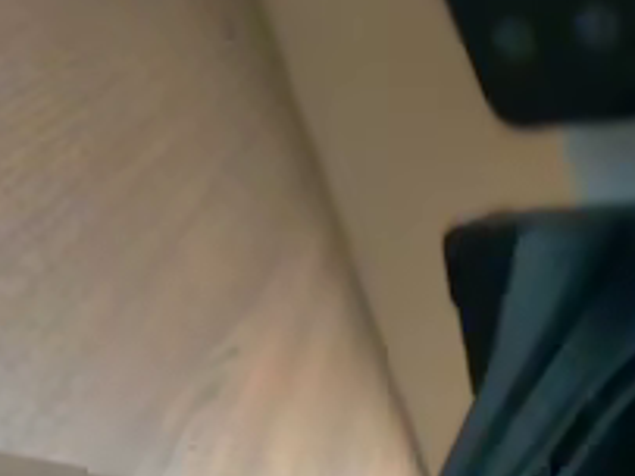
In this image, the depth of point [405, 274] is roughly 40.8 in.
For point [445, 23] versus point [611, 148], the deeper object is point [445, 23].
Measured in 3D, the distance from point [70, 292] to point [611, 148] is 13.1 in.
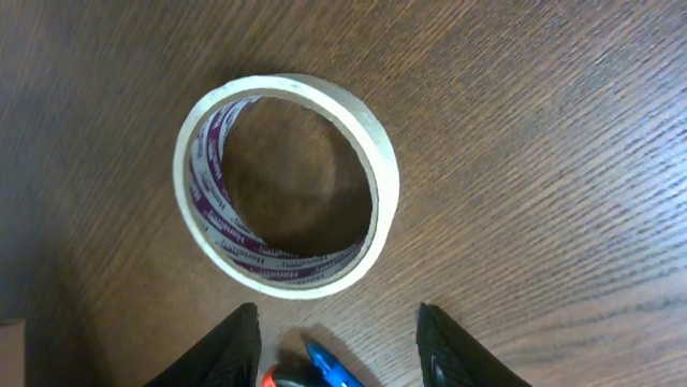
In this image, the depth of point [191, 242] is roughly 7.4 in.
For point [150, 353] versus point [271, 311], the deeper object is point [150, 353].
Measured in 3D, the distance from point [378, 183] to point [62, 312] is 10.3 in.
